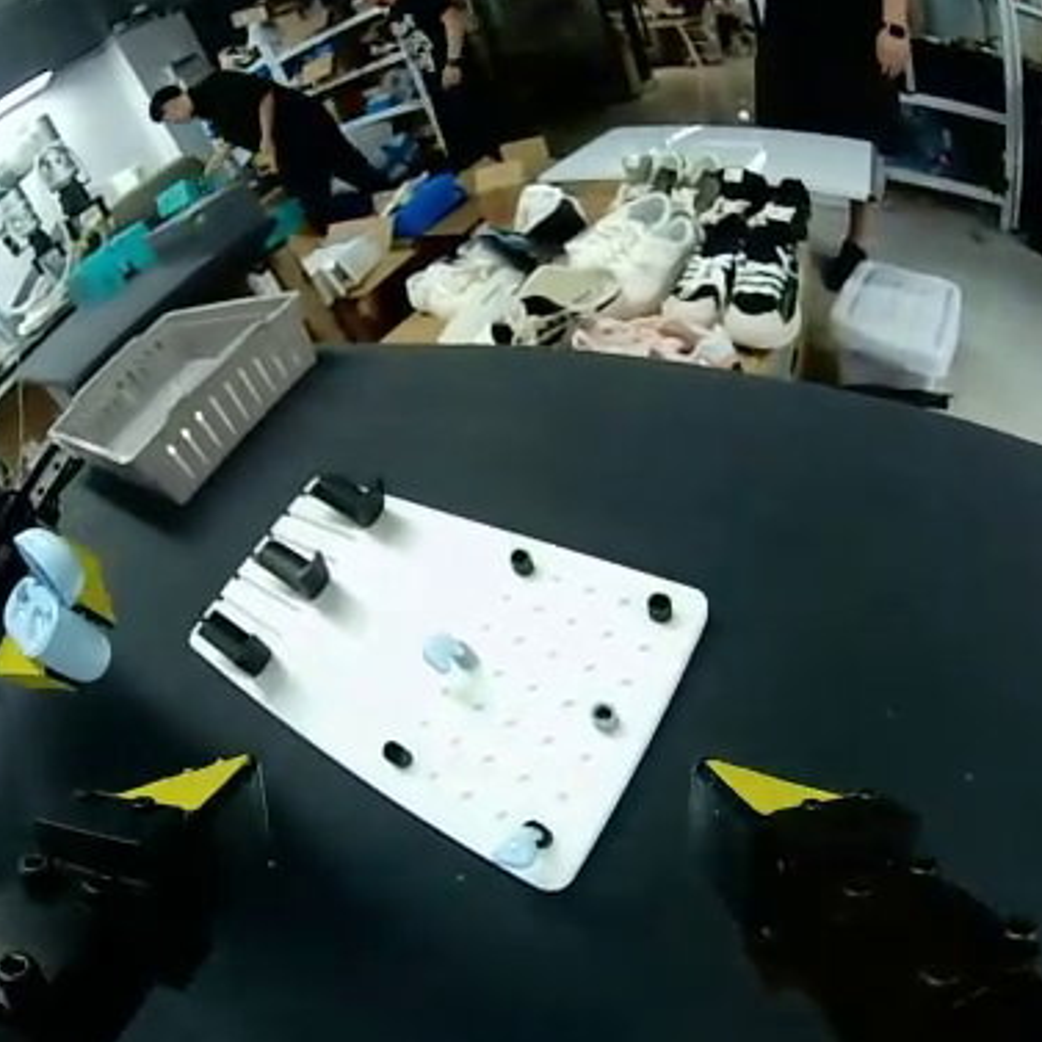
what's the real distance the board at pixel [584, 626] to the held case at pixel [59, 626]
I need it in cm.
23.2 centimetres
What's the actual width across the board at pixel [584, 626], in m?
0.159 metres
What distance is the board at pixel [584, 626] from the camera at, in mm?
285 millimetres
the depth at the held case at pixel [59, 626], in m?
0.164 metres
